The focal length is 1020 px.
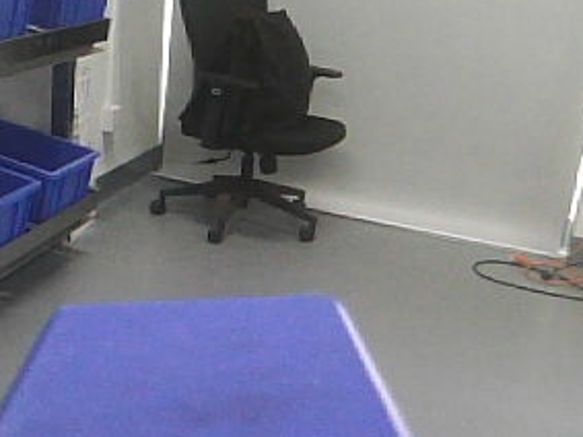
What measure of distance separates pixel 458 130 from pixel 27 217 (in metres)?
1.770

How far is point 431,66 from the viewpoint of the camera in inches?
150.35

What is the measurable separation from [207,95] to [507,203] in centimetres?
118.1

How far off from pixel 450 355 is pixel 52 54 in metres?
1.372

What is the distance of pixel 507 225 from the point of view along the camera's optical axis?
385.7 centimetres

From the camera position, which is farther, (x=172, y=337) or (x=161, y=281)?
(x=161, y=281)

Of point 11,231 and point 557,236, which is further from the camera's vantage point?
point 557,236

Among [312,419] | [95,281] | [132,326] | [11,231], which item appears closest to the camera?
[312,419]

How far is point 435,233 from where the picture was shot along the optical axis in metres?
3.929

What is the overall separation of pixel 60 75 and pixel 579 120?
1827mm

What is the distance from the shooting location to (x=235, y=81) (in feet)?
11.336

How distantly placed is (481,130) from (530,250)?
0.477 m

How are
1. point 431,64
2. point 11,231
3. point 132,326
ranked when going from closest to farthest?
point 132,326
point 11,231
point 431,64

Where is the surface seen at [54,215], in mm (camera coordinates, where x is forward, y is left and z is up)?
(2892, 683, 11)

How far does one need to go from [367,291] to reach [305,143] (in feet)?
2.041

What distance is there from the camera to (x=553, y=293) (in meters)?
3.435

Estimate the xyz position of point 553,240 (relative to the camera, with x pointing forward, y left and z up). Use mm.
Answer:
(3833, -948, -82)

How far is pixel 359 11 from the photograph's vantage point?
3843 mm

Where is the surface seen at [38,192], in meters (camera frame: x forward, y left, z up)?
(2.740, 0.692, 0.072)

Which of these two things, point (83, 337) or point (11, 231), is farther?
point (11, 231)

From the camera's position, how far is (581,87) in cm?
371.3

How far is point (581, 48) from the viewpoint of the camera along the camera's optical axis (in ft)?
12.106

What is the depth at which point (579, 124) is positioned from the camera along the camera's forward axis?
3739 millimetres
